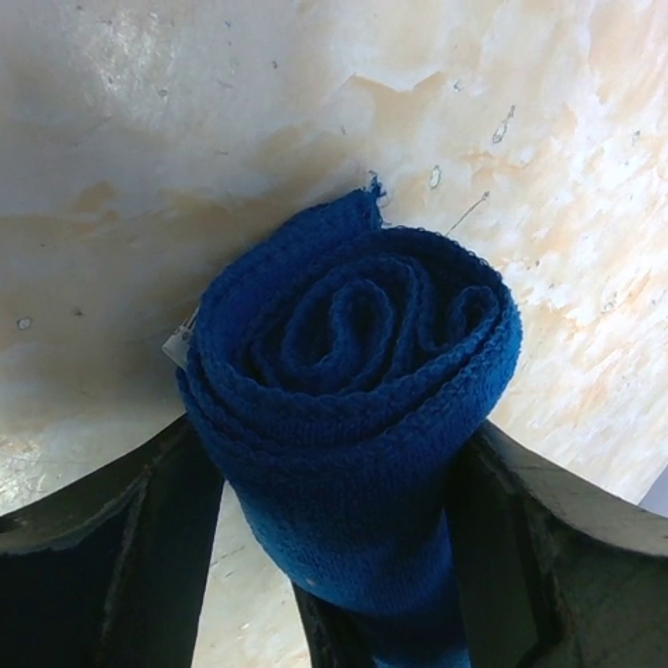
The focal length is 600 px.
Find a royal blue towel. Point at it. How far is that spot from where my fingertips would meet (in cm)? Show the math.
Where the fingertips would meet: at (328, 412), depth: about 14.9 cm
Royal blue towel: at (354, 354), depth: about 12.0 cm
Forward = object depth - fingertip depth = 12.0 - 14.9 = -2.9 cm
Right of the fingertips: about 0.5 cm
Down from the fingertips: about -1.5 cm
Distance = sqrt(forward^2 + right^2 + down^2) = sqrt((-2.9)^2 + 0.5^2 + (-1.5)^2) = 3.3 cm
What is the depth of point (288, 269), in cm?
13.0
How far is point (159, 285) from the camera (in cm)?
12.0
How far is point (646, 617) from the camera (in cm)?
5.3
